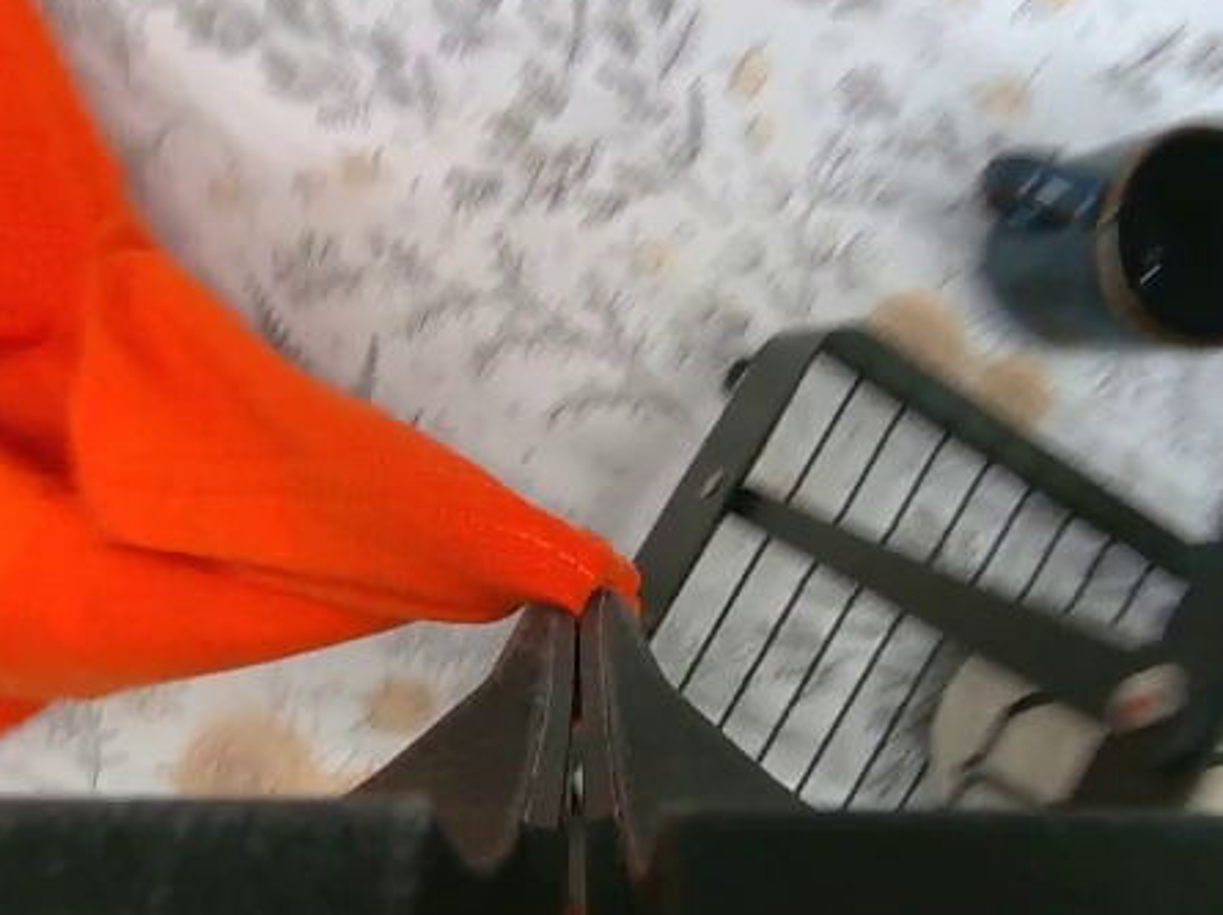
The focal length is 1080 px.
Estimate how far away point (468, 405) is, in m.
0.35
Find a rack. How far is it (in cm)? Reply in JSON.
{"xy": [864, 548], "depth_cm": 20.9}
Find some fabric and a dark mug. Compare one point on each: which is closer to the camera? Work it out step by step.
Fabric: at (42, 435), depth ≈ 29.8 cm
Dark mug: at (1155, 234), depth ≈ 34.5 cm
Comparison: 29.8 < 34.5
Answer: fabric
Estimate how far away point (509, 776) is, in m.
0.08
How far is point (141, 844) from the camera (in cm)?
3.3
